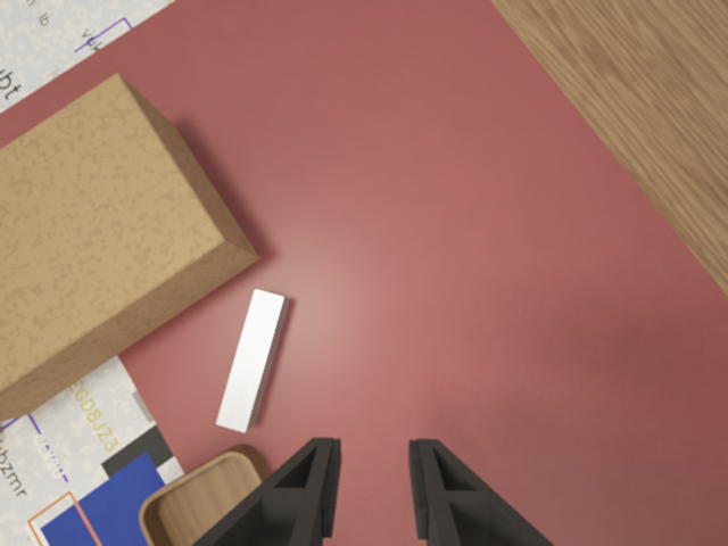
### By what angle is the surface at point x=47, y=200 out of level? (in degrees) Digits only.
0

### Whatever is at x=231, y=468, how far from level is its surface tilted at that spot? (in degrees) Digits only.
0

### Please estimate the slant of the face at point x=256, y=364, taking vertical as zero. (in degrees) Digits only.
89

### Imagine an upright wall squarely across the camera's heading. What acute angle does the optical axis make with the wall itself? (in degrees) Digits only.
7

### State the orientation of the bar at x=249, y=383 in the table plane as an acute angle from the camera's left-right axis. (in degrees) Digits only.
75

